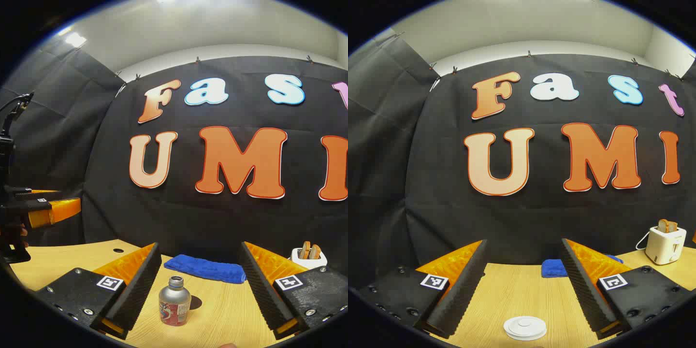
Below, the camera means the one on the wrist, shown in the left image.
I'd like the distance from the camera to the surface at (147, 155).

Depth: 709 mm.

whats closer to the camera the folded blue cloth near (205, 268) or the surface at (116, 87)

Pretty sure it's the folded blue cloth near (205, 268).

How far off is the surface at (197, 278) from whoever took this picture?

426 mm.

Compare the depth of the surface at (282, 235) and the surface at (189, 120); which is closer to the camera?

Pretty sure it's the surface at (282, 235).

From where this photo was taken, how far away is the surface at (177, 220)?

Close to 596 mm.

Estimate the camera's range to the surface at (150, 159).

Depth: 697 mm.

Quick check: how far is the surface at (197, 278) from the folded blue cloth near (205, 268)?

Best guess: 57 mm.

